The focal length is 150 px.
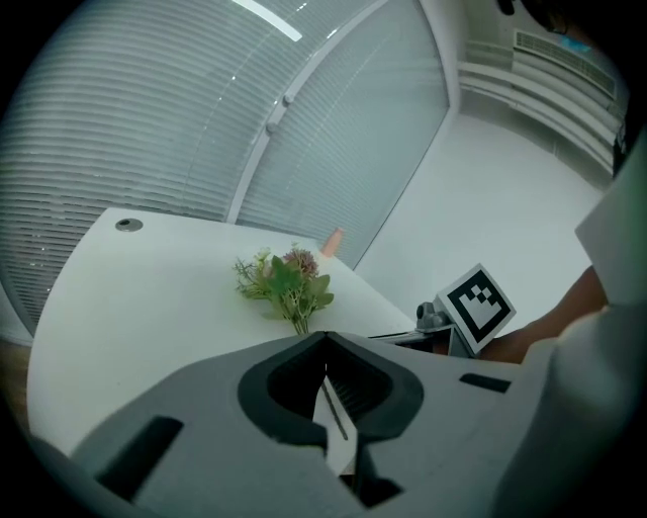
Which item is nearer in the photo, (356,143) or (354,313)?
(354,313)

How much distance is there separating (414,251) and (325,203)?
863 millimetres

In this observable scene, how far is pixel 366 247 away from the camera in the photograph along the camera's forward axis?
1289mm

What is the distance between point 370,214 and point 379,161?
0.368 meters

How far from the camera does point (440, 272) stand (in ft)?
3.413

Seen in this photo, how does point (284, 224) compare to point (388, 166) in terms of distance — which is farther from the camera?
point (388, 166)

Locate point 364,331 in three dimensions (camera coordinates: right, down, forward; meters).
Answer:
(0.095, 0.177, 0.339)

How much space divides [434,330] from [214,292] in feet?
1.012

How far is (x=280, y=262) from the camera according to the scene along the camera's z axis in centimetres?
23.1

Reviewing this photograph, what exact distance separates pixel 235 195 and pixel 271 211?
160 millimetres

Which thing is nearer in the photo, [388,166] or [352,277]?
[352,277]

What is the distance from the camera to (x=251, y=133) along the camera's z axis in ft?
1.197

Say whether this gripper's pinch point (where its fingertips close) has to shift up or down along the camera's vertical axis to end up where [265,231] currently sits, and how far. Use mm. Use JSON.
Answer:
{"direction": "up", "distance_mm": 153}

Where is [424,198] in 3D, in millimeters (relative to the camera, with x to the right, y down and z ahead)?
(803, -477, 1063)

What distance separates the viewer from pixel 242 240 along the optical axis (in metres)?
0.413

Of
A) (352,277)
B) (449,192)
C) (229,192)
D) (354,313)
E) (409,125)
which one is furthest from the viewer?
(449,192)

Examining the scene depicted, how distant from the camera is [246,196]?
47.4 cm

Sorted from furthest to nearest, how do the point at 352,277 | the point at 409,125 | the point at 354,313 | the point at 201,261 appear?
the point at 409,125, the point at 352,277, the point at 354,313, the point at 201,261

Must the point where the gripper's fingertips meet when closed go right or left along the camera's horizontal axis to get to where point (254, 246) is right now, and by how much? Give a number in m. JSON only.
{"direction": "left", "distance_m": 0.214}

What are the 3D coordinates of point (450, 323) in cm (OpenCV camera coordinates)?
(11.6, 6.1, 11.1)

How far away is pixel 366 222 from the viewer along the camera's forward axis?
1.053 meters

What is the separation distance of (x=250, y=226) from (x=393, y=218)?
3.619 feet

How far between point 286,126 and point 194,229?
1.402 ft

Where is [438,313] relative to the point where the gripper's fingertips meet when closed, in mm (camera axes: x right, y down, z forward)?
(105, 2, 17)

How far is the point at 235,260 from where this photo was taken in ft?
1.072

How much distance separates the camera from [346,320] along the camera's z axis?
346mm

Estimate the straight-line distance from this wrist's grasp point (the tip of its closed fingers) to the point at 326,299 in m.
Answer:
0.148
